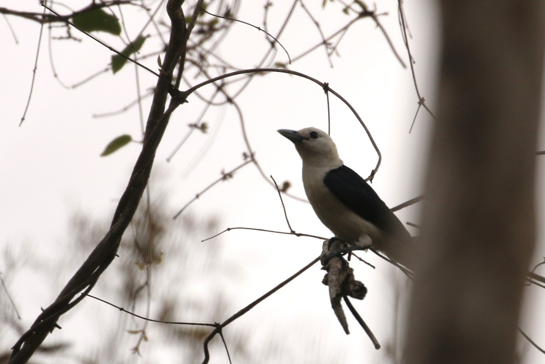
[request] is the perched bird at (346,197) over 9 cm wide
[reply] No.
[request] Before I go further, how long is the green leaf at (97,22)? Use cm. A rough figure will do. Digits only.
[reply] 4
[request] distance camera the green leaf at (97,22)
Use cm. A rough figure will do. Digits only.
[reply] 80
